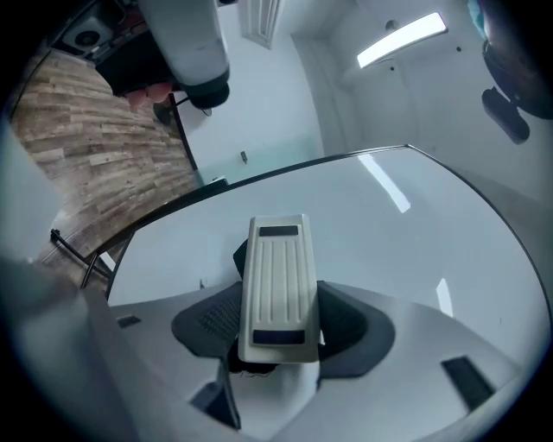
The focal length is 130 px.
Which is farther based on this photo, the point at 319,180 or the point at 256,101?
the point at 256,101

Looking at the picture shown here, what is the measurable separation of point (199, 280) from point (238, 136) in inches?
92.46

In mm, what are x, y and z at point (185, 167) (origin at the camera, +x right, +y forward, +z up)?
(-1508, 1766, 869)

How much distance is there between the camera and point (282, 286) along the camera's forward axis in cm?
9.7

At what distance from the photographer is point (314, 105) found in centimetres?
177.1

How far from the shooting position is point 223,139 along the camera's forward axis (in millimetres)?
1863

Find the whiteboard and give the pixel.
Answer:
(416, 251)

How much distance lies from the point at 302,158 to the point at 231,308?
245.7 cm

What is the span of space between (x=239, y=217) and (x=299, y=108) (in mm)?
2505

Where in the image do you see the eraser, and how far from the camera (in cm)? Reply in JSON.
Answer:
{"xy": [277, 271], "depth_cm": 10.1}

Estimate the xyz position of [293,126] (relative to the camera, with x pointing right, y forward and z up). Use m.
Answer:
(0.248, 1.911, 1.603)

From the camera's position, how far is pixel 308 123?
6.263 feet

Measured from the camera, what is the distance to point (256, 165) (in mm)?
2132

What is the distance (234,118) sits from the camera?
173.7 cm

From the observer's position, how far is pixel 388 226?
0.432 feet

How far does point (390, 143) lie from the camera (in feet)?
4.945

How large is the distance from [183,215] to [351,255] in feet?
0.987

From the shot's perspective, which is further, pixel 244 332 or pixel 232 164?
pixel 232 164

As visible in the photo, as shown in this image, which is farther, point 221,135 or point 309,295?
point 221,135
